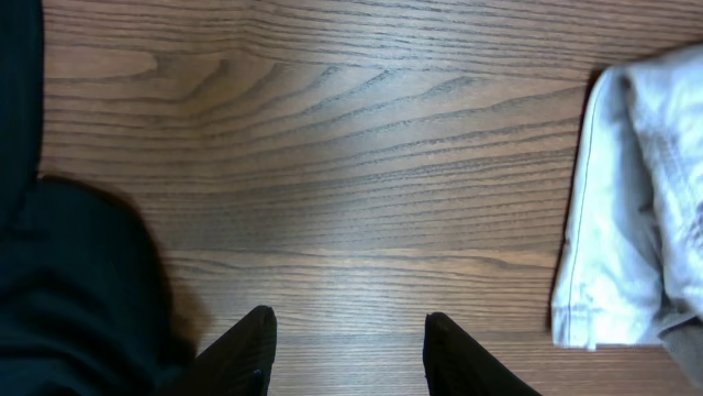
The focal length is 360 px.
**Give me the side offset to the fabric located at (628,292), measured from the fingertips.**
21.9 cm right

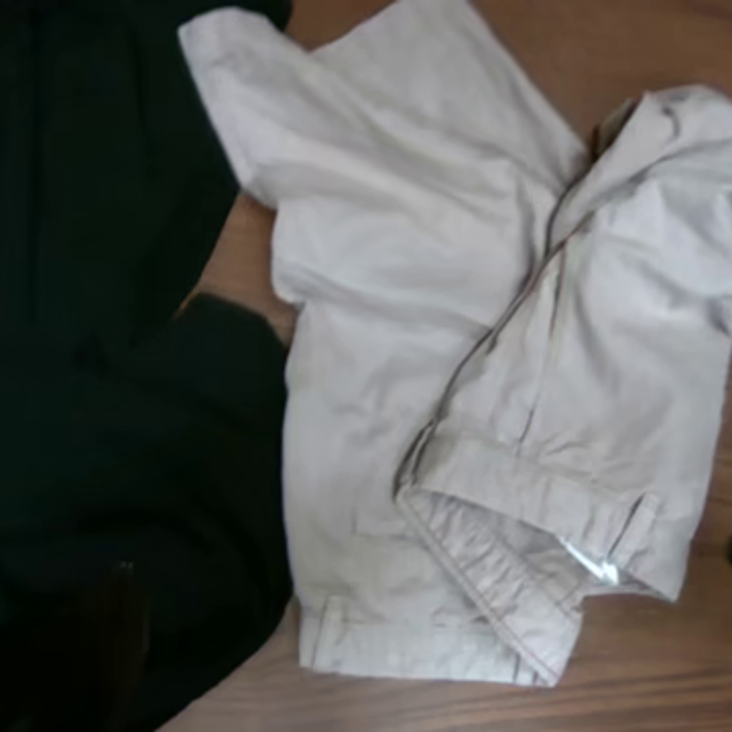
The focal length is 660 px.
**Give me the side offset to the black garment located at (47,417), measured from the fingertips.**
25.6 cm left

